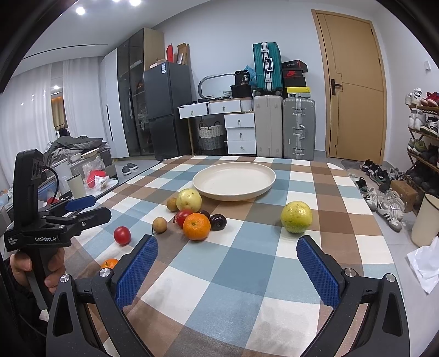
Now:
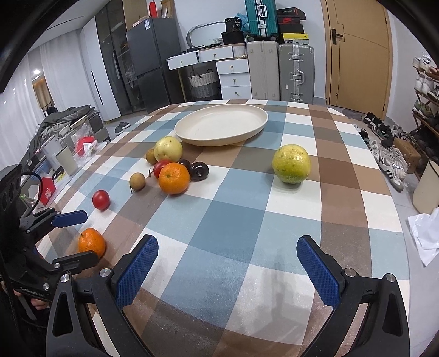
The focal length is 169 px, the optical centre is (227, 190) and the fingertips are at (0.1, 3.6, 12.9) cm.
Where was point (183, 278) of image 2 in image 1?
[206, 308]
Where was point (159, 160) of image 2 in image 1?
[181, 209]
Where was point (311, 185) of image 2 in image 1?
[313, 234]
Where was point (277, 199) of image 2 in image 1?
[285, 246]
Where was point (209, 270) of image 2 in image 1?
[230, 302]
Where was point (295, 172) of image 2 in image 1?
[299, 223]
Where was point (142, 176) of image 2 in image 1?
[164, 221]
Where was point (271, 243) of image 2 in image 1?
[282, 280]
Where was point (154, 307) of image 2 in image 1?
[178, 332]
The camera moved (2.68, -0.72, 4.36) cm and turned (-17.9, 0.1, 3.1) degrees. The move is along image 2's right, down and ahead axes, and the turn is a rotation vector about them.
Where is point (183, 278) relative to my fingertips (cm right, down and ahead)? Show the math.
Same point in image 1: (206, 308)
Lens distortion: too large to triangulate
Estimated depth ~ 15.2 cm
Right of the camera ~ -4.5 cm
Down from the camera ~ 9.0 cm
From the fingertips = (right, down, depth) - fingertips = (-4.5, 9.0, 15.2) - (0.1, 3.6, 12.9) = (-4.6, 5.4, 2.3) cm
Would the fingertips close on that exact spot? no
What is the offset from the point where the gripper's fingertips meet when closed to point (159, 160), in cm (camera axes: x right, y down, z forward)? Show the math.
Same point in image 1: (181, 209)
Lens distortion: too large to triangulate
Estimated depth ~ 27.3 cm
Right of the camera ~ -11.8 cm
Down from the camera ~ -5.1 cm
From the fingertips = (right, down, depth) - fingertips = (-11.8, -5.1, 27.3) - (0.1, 3.6, 12.9) = (-11.9, -8.7, 14.4) cm
Would the fingertips close on that exact spot? no
